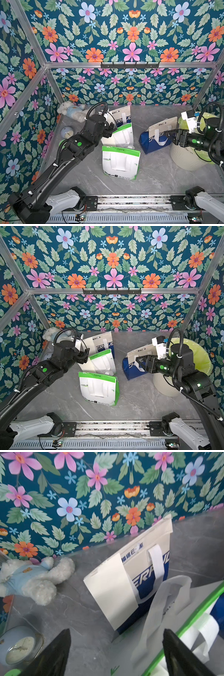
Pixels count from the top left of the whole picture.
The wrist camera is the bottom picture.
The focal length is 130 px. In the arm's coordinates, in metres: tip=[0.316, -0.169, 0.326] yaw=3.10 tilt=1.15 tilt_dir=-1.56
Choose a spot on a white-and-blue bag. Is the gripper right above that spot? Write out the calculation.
White-and-blue bag: pixel (155, 549)
Where the gripper would land: (133, 661)
Gap right in the image ≈ 0.063 m
Gap up in the image ≈ 0.158 m
Image right, in the arm's axes = (cos(yaw), sin(yaw)) = (cos(3.10), sin(3.10)) = (-0.999, 0.042)
Image up, in the arm's axes = (-sin(yaw), cos(yaw)) = (-0.042, -0.999)
Move = gap right * image right + gap up * image up = 0.063 * (-0.999, 0.042) + 0.158 * (-0.042, -0.999) = (-0.070, -0.155) m
Target = tip + move = (0.316, -0.169) + (-0.070, -0.155) = (0.246, -0.324) m
Length of the move = sqrt((-0.070)^2 + (-0.155)^2) = 0.170 m
Lined up (within 0.02 m)? 0.170 >= 0.02, so no
